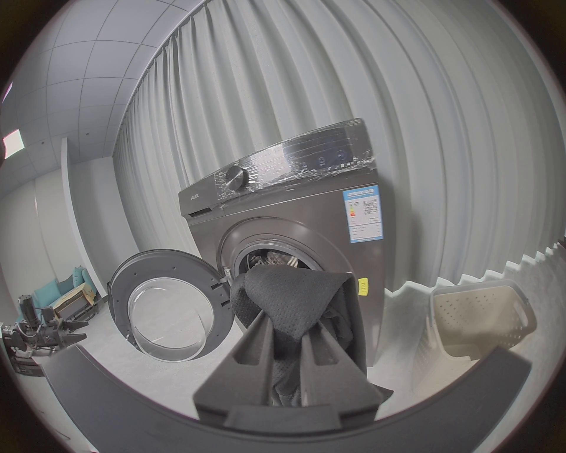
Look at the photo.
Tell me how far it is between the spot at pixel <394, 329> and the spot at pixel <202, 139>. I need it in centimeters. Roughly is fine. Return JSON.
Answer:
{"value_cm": 170}
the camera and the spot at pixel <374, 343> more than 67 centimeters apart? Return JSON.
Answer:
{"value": false}
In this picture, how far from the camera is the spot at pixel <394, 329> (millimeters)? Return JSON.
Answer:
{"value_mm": 561}
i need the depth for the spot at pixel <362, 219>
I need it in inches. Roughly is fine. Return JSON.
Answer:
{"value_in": 11}
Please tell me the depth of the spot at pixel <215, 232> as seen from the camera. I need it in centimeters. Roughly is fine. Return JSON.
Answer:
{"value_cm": 46}
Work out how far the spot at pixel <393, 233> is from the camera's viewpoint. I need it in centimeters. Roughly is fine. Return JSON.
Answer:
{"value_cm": 69}
